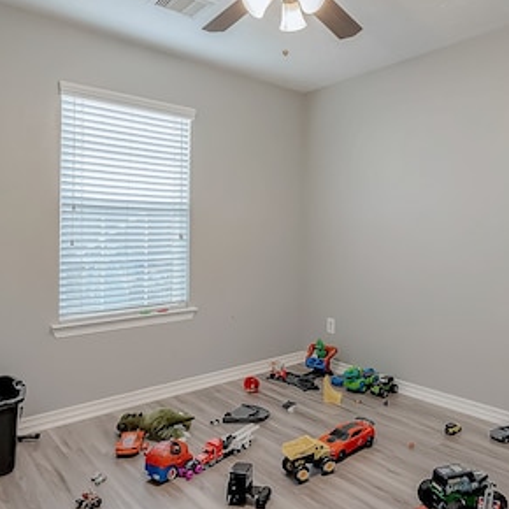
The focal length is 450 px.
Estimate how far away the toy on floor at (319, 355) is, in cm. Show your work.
Endpoints: (322, 339), (313, 372)
Physical span ≈ 29.2 cm
Span in the image = sqrt((322 - 313)^2 + (372 - 339)^2) = 34 px
Distance = focal length * physical span / span in the image = 450 * 29.2 / 34 = 386.5 cm
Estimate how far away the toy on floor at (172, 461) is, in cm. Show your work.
Endpoints: (144, 460), (194, 460)
Physical span ≈ 25.6 cm
Span in the image = 194 - 144 = 50 px
Distance = focal length * physical span / span in the image = 450 * 25.6 / 50 = 230.4 cm
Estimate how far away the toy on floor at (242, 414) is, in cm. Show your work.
Endpoints: (223, 414), (270, 413)
Physical span ≈ 31.4 cm
Span in the image = sqrt((270 - 223)^2 + (414 - 413)^2) = 47 px
Distance = focal length * physical span / span in the image = 450 * 31.4 / 47 = 300.6 cm
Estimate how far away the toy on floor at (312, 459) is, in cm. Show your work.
Endpoints: (281, 463), (336, 463)
Physical span ≈ 28.8 cm
Span in the image = 336 - 281 = 55 px
Distance = focal length * physical span / span in the image = 450 * 28.8 / 55 = 235.6 cm
